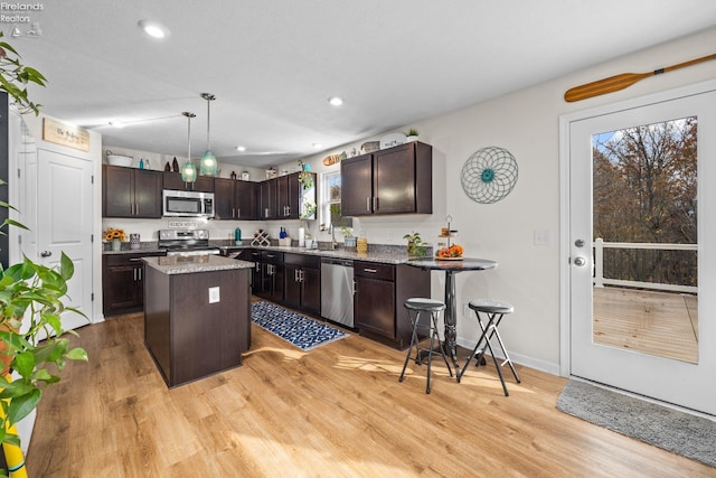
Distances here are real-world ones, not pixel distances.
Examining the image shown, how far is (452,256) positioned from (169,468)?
2488 millimetres

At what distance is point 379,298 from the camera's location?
3.35 metres

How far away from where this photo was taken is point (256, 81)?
2746 mm

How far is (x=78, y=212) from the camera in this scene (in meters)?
3.90

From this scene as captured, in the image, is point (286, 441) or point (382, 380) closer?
point (286, 441)

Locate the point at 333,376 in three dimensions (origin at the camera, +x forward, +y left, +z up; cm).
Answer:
(263, 20, -113)

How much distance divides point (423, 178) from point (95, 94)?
328 cm

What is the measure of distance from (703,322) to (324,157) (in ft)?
14.7

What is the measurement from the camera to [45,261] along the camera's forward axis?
351 cm

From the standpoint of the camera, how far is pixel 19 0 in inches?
70.8

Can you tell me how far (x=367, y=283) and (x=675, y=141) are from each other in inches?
107

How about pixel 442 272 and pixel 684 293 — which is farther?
pixel 442 272

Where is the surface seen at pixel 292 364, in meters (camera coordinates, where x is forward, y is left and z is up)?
(2.85, 0.58, -1.12)

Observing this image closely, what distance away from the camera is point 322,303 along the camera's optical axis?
13.4ft

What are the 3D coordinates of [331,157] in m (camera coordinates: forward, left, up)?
(4.91, 0.40, 1.26)

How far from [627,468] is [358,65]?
3010 millimetres

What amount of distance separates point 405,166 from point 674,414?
2.85 m

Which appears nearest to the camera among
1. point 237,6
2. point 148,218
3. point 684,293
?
point 237,6

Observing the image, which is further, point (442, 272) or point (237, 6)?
point (442, 272)

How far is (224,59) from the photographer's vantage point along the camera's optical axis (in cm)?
241

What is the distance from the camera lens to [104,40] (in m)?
2.15

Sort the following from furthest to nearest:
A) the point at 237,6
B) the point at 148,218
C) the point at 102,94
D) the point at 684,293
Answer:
the point at 148,218 > the point at 102,94 > the point at 684,293 > the point at 237,6

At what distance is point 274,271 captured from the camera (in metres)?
4.96
